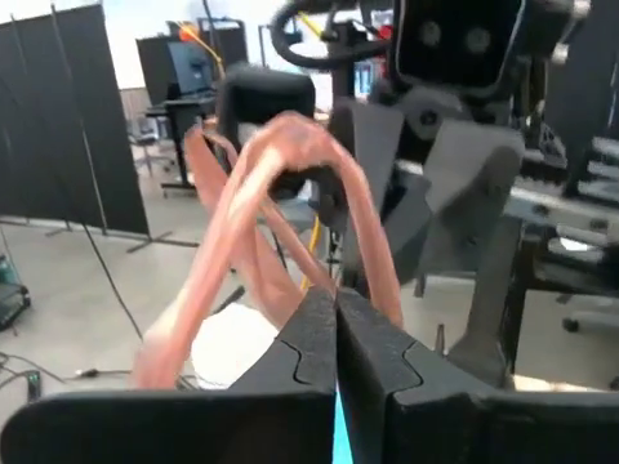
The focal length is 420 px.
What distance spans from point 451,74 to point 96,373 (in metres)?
2.23

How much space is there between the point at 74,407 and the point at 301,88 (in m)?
0.17

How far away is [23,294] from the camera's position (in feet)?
8.32

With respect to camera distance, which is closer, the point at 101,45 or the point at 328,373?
the point at 328,373

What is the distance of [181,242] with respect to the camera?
329.5cm

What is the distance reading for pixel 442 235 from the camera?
14.2 centimetres

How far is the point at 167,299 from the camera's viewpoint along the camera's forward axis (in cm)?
253.1

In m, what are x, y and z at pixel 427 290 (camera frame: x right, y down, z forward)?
(0.651, 0.325, 2.316)

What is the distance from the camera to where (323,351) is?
70 millimetres

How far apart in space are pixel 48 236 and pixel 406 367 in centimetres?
423.6

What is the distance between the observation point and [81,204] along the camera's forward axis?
3.56m

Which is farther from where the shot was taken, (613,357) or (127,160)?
(127,160)

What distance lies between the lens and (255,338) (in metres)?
0.49

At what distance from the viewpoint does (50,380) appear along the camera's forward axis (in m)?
1.94

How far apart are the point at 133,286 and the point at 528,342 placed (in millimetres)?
2307

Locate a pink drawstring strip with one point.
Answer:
(323,273)

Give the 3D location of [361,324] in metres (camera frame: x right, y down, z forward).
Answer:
(0.010, 0.018, 0.082)

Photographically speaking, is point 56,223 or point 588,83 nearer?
point 588,83
